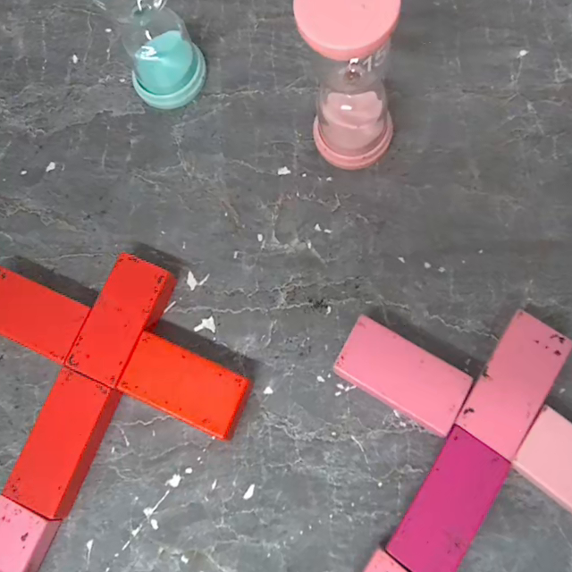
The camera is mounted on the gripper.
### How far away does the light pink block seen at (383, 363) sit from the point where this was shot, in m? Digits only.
0.284

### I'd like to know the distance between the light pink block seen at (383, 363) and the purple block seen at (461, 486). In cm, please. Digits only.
6.1

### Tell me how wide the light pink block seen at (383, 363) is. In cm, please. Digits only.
2.9

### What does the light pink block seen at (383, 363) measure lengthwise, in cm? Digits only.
5.9

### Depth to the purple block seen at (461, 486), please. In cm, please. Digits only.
26.4

